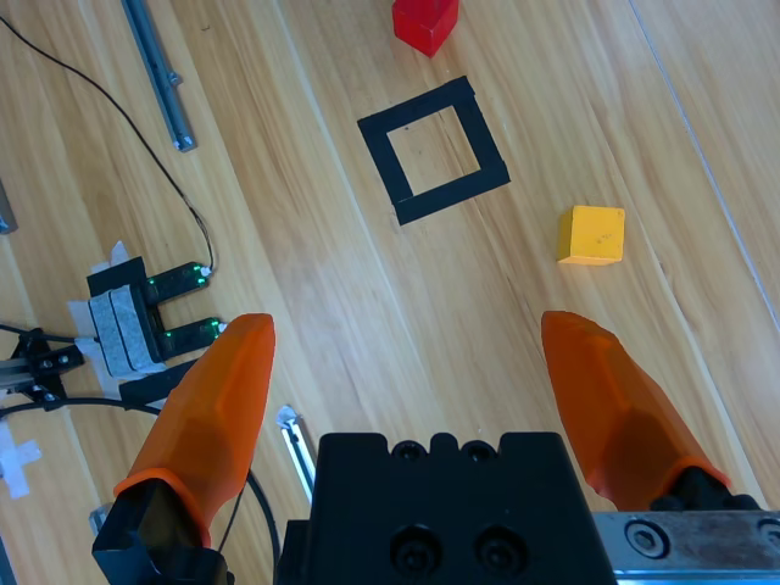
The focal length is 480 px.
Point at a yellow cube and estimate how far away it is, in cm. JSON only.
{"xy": [591, 235], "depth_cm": 36.5}
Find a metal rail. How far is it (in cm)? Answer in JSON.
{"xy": [159, 73], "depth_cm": 42.1}
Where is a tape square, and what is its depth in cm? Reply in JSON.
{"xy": [452, 201], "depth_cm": 41.2}
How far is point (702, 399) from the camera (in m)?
0.392
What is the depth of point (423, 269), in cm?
41.3
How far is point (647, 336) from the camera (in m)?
0.397
